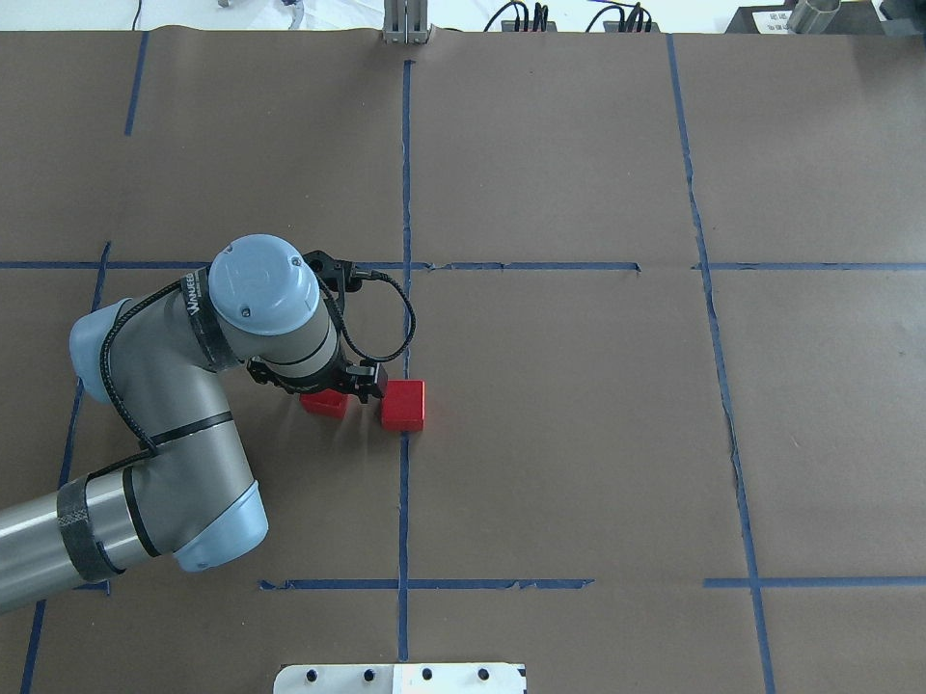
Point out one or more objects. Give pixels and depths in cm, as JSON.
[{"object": "aluminium profile post", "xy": [405, 22], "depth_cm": 99.2}, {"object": "metal cup", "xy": [808, 16], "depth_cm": 107.5}]
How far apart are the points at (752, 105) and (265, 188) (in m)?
0.718
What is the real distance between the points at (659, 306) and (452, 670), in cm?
51.1
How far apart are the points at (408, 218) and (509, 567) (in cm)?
47.2
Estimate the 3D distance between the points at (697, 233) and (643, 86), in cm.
25.5
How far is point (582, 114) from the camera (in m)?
0.985
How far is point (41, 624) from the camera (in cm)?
73.7
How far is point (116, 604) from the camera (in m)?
0.744
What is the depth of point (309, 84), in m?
1.004
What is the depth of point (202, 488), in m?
0.515
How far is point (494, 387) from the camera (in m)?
0.839
